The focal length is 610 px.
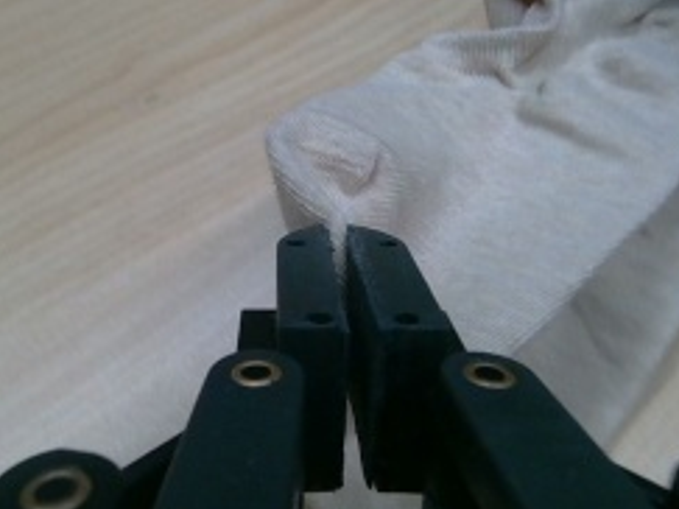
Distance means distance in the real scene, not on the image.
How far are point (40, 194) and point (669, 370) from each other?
19.9cm

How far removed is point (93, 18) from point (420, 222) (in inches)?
8.08

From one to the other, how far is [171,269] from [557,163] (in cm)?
11.2

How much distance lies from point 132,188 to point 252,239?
0.046 meters

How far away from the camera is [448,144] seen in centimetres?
12.7

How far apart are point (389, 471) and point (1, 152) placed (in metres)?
0.190

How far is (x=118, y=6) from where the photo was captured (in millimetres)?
256

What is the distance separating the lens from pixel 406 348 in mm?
76

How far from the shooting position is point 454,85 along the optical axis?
142mm

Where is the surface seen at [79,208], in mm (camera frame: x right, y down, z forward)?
(-86, -15, 193)

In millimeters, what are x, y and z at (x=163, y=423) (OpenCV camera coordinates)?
(-47, 45, 157)

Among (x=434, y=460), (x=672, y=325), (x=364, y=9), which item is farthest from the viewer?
(x=364, y=9)

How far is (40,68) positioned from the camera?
23.0 cm

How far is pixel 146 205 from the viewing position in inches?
7.73

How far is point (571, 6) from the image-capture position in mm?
162

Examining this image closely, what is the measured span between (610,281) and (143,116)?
166 mm

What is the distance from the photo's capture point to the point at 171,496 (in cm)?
5.3

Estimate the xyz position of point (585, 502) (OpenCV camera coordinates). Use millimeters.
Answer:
(21, 21, 55)

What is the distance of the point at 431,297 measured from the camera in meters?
0.082

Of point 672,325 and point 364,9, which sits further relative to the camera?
point 364,9

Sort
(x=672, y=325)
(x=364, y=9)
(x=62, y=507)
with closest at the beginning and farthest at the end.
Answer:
(x=62, y=507)
(x=672, y=325)
(x=364, y=9)

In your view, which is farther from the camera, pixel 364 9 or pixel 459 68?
pixel 364 9

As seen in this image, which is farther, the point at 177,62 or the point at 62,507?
the point at 177,62
